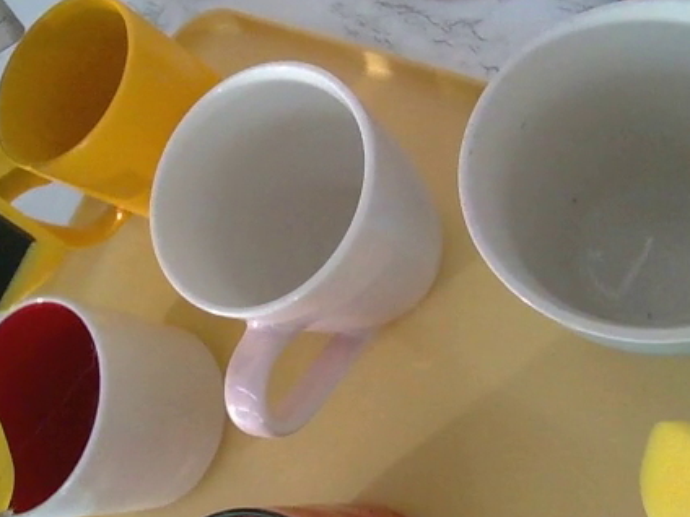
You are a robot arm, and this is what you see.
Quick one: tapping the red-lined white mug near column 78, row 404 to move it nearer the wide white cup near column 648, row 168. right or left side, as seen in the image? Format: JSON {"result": "left"}
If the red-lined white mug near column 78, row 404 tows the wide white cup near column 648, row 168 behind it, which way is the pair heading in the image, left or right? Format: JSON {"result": "left"}
